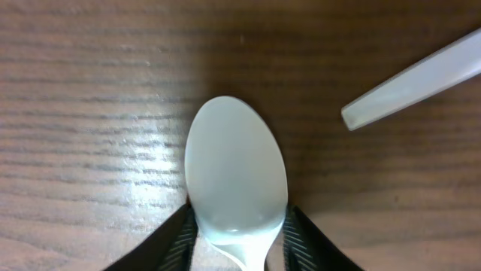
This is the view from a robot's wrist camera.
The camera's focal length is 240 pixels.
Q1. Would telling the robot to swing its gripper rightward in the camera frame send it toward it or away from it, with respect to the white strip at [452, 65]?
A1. Toward it.

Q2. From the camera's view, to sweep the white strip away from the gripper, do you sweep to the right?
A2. Yes.

